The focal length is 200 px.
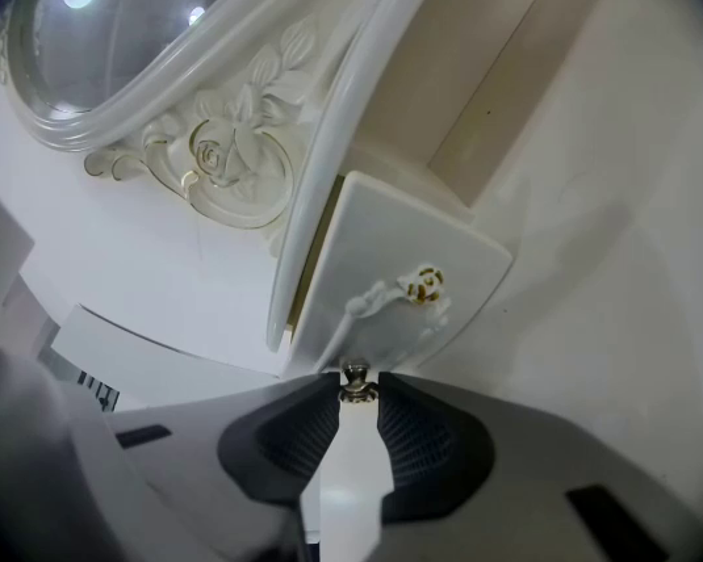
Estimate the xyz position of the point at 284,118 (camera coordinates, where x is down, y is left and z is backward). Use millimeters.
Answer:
(-135, 57, -133)

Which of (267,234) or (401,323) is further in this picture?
(267,234)

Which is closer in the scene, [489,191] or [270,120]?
[489,191]

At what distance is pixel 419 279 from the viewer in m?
0.08

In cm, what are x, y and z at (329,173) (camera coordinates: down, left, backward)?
(-3.4, 0.7, -5.7)

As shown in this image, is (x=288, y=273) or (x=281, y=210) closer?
(x=288, y=273)

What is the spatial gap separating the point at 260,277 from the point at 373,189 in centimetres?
31.0

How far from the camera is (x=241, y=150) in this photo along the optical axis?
137mm

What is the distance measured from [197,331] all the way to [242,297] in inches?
11.70

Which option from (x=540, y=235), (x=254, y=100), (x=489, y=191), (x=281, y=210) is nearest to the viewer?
(x=540, y=235)

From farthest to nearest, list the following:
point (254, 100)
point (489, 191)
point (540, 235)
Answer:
1. point (254, 100)
2. point (489, 191)
3. point (540, 235)

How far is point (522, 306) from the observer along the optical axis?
69mm

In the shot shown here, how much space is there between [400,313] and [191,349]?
869mm

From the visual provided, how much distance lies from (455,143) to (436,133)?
0.079ft

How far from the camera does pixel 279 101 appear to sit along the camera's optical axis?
12.2cm

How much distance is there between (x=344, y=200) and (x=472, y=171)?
10.1 cm

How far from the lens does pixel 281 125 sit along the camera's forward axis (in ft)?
0.45

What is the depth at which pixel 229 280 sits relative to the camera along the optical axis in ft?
1.09

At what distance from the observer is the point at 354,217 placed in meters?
0.07

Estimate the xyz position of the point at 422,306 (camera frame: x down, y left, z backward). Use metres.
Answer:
(0.012, -0.034, -0.090)

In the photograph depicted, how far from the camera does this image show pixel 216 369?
67.6cm

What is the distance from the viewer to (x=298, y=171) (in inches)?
6.53

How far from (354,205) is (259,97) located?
15.6 cm
